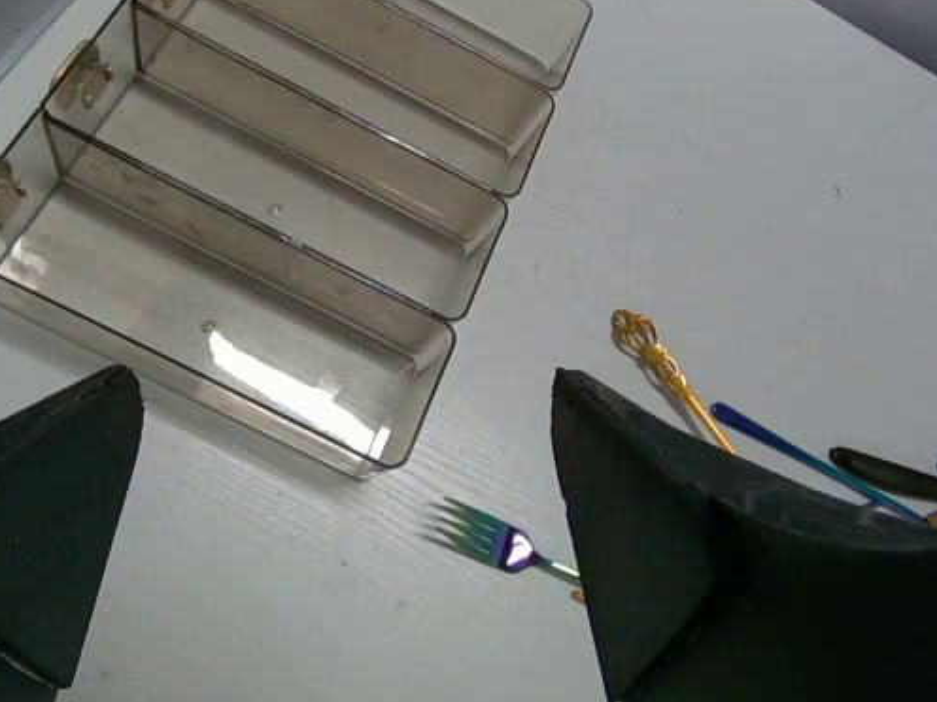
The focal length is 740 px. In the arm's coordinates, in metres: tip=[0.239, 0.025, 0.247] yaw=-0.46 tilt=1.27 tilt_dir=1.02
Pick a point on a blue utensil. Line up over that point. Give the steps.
Blue utensil: at (720, 412)
Where the gripper would land: (231, 508)
Gap right in the picture ≈ 0.289 m
Gap up in the picture ≈ 0.064 m
Picture right, in the arm's axes = (cos(yaw), sin(yaw)) = (cos(-0.46), sin(-0.46)) = (0.896, -0.444)
Picture up, in the arm's axes = (-sin(yaw), cos(yaw)) = (0.444, 0.896)
Move = gap right * picture right + gap up * picture up = 0.289 * (0.896, -0.444) + 0.064 * (0.444, 0.896) = (0.287, -0.071) m
New position = tip + move = (0.239, 0.025) + (0.287, -0.071) = (0.526, -0.046) m
Distance to move = sqrt(0.287^2 + (-0.071)^2) = 0.296 m
Lined up to begin with (within 0.02 m)? 0.296 >= 0.02, so no
